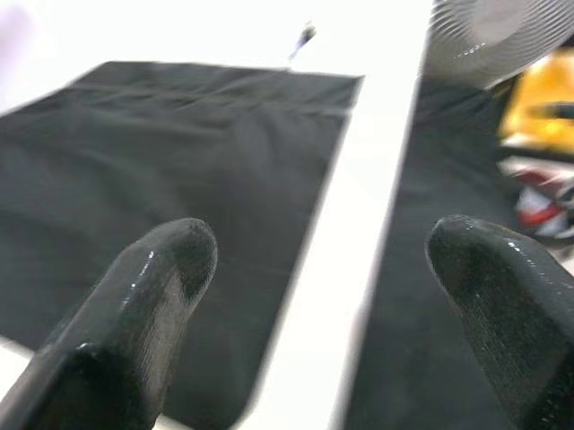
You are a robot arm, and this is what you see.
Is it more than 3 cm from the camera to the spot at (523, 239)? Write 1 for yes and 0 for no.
1
